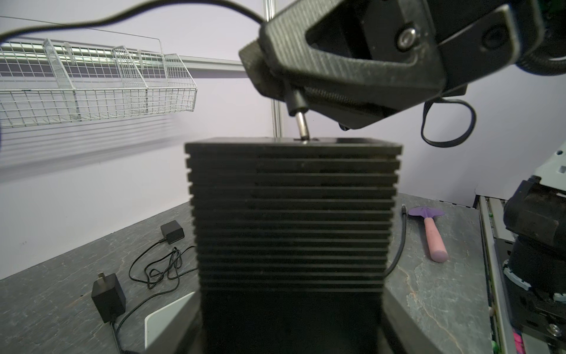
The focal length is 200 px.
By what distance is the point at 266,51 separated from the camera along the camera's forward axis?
6.4cm

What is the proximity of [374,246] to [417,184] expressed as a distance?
702 millimetres

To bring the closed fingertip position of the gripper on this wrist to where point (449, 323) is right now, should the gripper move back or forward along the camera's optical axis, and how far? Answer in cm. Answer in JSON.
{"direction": "forward", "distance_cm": 16.6}

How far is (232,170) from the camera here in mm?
61

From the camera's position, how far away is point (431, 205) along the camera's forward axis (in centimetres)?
53.0

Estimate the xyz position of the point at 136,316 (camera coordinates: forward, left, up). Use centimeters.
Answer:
(29.6, 22.3, -19.9)

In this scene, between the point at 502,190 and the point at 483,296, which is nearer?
the point at 483,296

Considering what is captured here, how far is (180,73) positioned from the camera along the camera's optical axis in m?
0.574

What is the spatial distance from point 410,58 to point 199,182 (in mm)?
97

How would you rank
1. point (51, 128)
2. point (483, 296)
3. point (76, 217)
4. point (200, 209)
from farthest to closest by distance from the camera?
point (76, 217), point (51, 128), point (483, 296), point (200, 209)

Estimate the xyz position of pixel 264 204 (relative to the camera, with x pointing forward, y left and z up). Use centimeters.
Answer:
(6.3, 0.7, -0.9)

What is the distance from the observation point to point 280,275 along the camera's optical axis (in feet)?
0.222

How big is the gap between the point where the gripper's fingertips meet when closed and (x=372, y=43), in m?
0.117

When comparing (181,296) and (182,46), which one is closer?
(181,296)

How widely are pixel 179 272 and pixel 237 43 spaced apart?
70.3 cm

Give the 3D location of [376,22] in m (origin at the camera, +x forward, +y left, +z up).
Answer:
(0.091, -0.041, 0.064)

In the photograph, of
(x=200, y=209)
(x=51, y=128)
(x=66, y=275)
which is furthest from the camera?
(x=51, y=128)

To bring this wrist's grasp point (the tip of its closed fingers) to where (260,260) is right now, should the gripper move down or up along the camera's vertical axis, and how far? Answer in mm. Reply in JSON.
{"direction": "up", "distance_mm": 24}

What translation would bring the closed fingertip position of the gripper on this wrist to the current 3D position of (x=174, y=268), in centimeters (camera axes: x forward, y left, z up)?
(28.8, 21.5, -11.8)

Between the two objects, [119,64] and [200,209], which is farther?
[119,64]

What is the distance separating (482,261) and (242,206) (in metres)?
0.475

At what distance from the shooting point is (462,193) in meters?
0.584

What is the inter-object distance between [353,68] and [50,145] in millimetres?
641

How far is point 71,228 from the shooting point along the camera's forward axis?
1.518 ft

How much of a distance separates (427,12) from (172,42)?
66.4 centimetres

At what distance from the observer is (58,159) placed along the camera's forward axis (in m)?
0.439

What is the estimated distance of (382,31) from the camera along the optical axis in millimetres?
90
